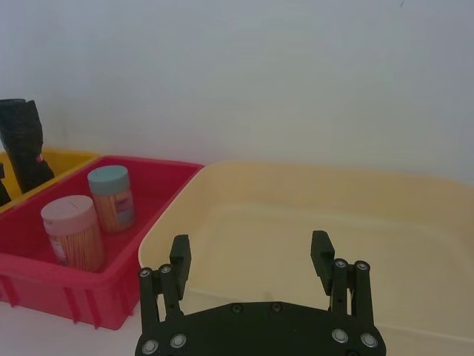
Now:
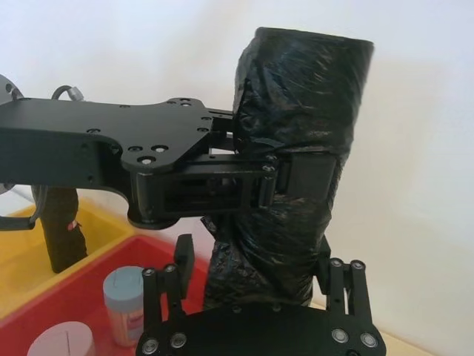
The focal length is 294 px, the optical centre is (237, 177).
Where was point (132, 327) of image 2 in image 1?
[121, 210]
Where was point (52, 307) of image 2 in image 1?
hidden
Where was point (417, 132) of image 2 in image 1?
out of view
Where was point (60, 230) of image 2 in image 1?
[29, 161]
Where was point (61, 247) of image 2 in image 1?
[33, 179]
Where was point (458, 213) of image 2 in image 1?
[336, 53]
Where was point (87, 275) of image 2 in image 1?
[68, 183]
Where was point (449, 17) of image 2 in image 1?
out of view
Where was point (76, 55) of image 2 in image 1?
out of view
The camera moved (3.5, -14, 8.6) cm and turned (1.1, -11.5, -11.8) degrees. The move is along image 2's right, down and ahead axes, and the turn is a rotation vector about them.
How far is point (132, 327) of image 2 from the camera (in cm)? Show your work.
In image 1: (121, 210)
Lens distortion: small
Without the rotation = (121, 210) rotated by (-1.1, 11.5, 11.8) degrees = (180, 196)
Parallax in y = 196 − 327 = -131 px
Pixels from centre = 196 − 177 = 19 px
Depth = (focal length × move down − pixels from centre × move ahead) ÷ parallax = (294 × (-14) − 19 × 8.6) ÷ (-131) = (-4116 − 163.4) ÷ (-131) = -4279.4 ÷ (-131) = 32.7 cm
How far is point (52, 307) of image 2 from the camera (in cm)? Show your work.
In image 1: hidden, so can't triangulate
Estimated depth ≈ 31.8 cm
